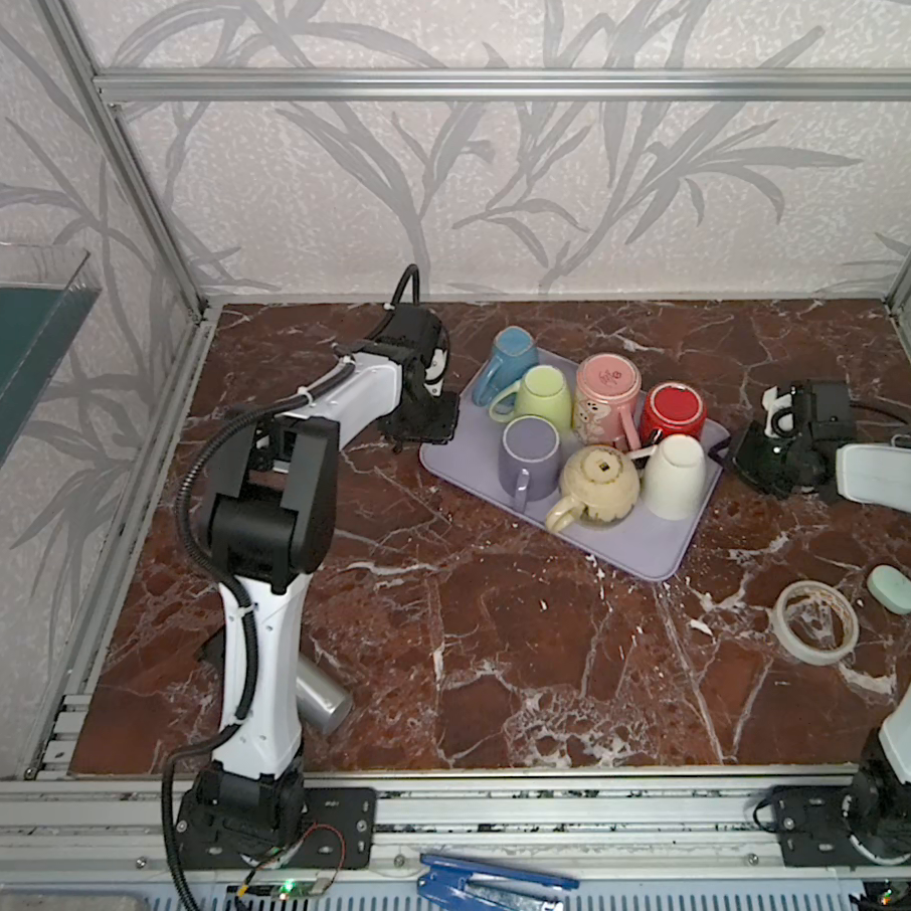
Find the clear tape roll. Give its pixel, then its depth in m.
(814, 622), 0.896 m
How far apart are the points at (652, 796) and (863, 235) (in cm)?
89.1
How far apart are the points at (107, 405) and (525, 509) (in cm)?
60.7
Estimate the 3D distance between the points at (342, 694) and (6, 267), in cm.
59.2
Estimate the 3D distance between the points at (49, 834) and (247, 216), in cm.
81.6
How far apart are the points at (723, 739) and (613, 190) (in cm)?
75.6
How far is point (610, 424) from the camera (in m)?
0.994
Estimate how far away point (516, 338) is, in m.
1.047
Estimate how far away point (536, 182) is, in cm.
111.8
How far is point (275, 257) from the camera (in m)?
1.218
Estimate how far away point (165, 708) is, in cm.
83.6
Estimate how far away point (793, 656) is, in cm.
86.4
